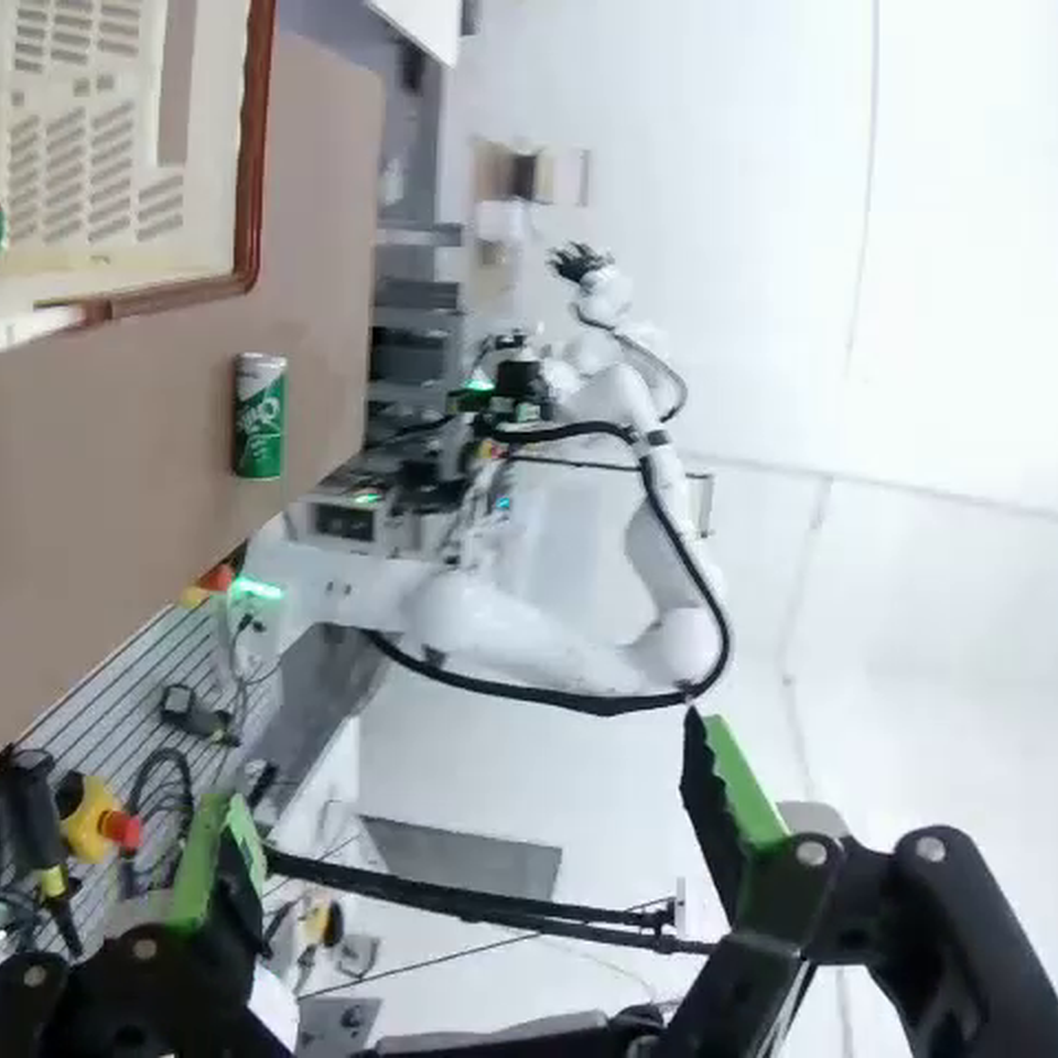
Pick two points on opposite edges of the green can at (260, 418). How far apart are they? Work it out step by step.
Physical size ~ 13.6 cm
Edge pixels: (260, 353), (260, 479)
Apparent size = 479 - 353 = 126 px
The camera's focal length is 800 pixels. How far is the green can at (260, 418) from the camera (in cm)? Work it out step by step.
Distance from the camera = focal length * physical size / apparent size = 800 * 13.6 / 126 = 86.3 cm
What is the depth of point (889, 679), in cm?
432.8
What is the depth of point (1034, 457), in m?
3.616
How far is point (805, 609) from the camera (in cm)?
450.0
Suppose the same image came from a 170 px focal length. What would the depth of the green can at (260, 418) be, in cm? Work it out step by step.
Distance from the camera = focal length * physical size / apparent size = 170 * 13.6 / 126 = 18.3 cm
